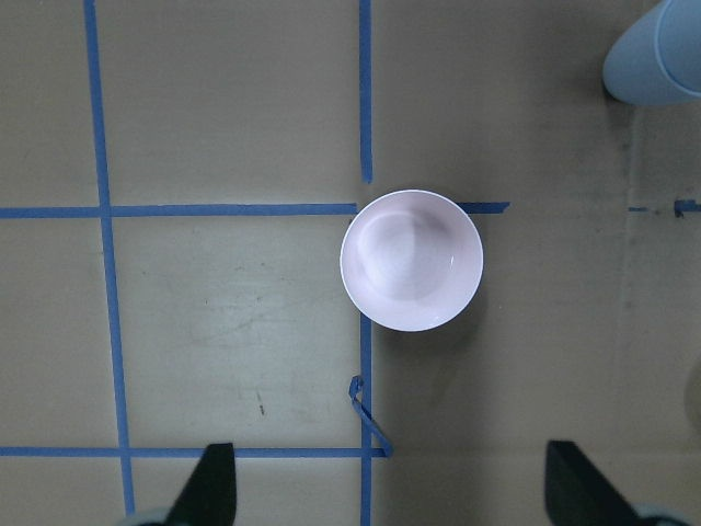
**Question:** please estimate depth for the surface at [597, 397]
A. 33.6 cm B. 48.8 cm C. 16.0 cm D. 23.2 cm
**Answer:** B.

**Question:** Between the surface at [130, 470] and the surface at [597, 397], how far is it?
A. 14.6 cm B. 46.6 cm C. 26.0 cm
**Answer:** B.

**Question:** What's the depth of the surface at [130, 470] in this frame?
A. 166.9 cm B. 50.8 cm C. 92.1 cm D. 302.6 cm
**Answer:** B.

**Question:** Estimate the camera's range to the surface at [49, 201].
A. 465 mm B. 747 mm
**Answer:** A.

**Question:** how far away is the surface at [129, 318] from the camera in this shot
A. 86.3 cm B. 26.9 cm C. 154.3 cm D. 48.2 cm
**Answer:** D.

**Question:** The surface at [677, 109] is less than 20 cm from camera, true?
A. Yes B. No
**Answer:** B.

